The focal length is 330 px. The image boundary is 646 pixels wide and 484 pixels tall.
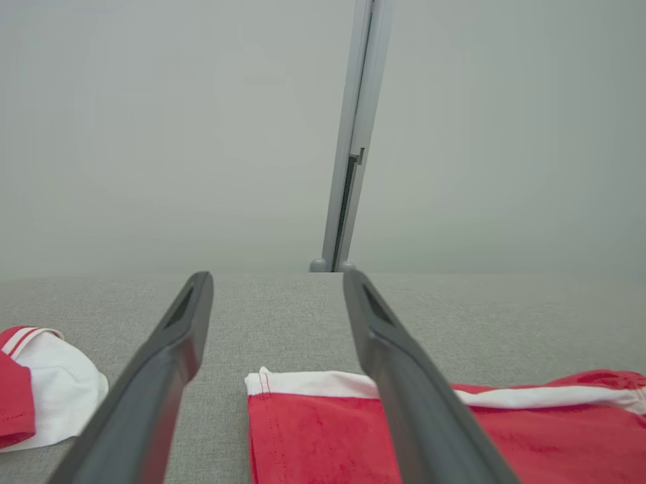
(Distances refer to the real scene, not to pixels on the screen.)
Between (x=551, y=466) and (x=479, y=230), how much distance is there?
27.18 inches

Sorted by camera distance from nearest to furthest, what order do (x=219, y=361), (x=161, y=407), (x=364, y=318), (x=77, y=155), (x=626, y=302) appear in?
(x=161, y=407)
(x=364, y=318)
(x=219, y=361)
(x=626, y=302)
(x=77, y=155)

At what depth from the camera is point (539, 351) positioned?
0.35 metres

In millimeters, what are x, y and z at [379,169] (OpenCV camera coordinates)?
(119, -154, 731)

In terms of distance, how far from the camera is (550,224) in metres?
0.85

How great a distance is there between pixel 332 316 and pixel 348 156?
447mm

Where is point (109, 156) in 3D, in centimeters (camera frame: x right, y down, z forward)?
(-42.5, -17.3, 61.8)

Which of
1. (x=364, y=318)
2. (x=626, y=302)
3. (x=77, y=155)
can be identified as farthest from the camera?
(x=77, y=155)

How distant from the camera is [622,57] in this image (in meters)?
0.71

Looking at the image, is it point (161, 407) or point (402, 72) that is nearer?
point (161, 407)

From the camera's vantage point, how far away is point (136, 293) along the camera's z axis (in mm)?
371

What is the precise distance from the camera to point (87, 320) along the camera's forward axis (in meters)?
0.31

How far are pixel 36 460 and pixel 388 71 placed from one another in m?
0.73

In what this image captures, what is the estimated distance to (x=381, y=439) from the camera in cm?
20.9

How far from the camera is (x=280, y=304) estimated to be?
0.38m

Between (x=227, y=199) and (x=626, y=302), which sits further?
(x=227, y=199)

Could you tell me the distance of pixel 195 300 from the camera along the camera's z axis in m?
0.09

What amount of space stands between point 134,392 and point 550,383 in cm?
33.3

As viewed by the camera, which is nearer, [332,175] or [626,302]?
[626,302]

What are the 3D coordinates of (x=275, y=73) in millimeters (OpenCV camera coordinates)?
(-89, -318, 628)

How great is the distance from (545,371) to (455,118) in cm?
54.4

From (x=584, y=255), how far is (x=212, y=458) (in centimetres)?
103.9

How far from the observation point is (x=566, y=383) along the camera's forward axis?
264 mm
